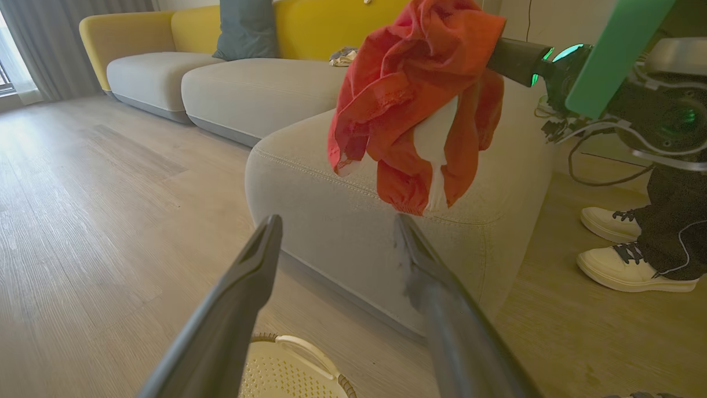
Work out how far the surface at (326, 174) is from the camera's viewpoint. Tell me briefly.

The camera sees the surface at (326, 174) at a depth of 498 mm.

Work out how far the surface at (296, 225) is from the camera's viewpoint. Tell me briefly.

The camera sees the surface at (296, 225) at a depth of 577 mm.

Work out how far the surface at (418, 387) is from the camera's viewpoint. Tell me briefly.

The camera sees the surface at (418, 387) at a depth of 530 mm.

Work out how far the surface at (52, 266) is from the camera's viewpoint. Tell me briefly.

The camera sees the surface at (52, 266) at a depth of 753 mm.

Work out how far the surface at (513, 170) is from the camera's viewpoint. Tell me briefly.

The camera sees the surface at (513, 170) at a depth of 476 mm.

